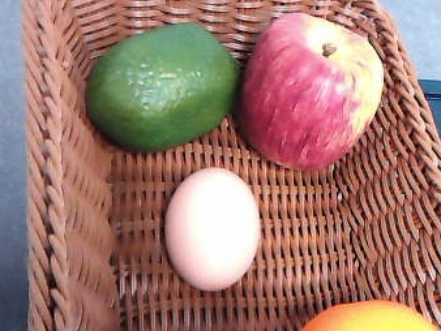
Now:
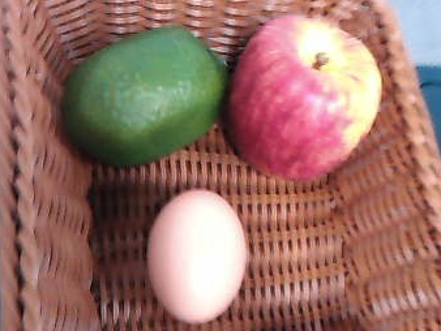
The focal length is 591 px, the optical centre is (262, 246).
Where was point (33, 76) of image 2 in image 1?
[61, 62]
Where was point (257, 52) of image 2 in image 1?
[268, 41]
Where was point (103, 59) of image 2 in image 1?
[126, 44]
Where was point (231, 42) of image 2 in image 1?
[242, 48]
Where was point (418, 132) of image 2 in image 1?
[420, 120]
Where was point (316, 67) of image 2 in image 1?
[324, 55]
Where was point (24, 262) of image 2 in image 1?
[52, 212]
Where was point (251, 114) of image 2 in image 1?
[263, 98]
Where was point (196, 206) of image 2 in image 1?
[212, 180]
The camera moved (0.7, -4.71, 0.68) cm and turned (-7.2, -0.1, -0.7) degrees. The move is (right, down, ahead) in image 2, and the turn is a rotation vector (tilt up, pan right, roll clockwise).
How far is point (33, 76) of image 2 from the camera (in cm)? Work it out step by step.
In image 1: (61, 62)
Lens distortion: small
Corrected for the turn = (61, 62) rotated by (7.2, 0.1, 0.7) degrees = (55, -26)
Parallax in y = -26 - 76 = -102 px
Pixels from centre = -26 - 246 = -272 px
Depth = (focal length * move down - pixels from centre * move ahead) / parallax = (591 * (-4.71) - (-272) * 0.68) / (-102) = (-2783.61 - (-184.96)) / (-102) = -2598.65 / (-102) = 25.5 cm
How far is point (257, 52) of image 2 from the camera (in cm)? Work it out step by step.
In image 1: (268, 41)
Lens distortion: small
Corrected for the turn = (268, 41) rotated by (7.2, 0.1, 0.7) degrees = (272, -46)
Parallax in y = -46 - 52 = -98 px
Pixels from centre = -46 - 246 = -292 px
Depth = (focal length * move down - pixels from centre * move ahead) / parallax = (591 * (-4.71) - (-292) * 0.68) / (-98) = (-2783.61 - (-198.56)) / (-98) = -2585.05 / (-98) = 26.4 cm
